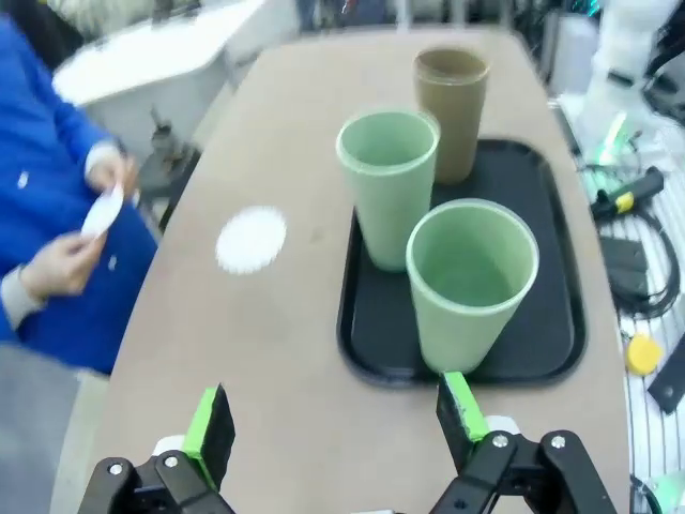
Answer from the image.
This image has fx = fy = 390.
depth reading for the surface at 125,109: 2090 mm
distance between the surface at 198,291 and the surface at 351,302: 198 mm
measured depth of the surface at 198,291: 469 mm
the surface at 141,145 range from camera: 2290 mm
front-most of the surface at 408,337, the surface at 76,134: the surface at 408,337
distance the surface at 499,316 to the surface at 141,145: 2633 mm
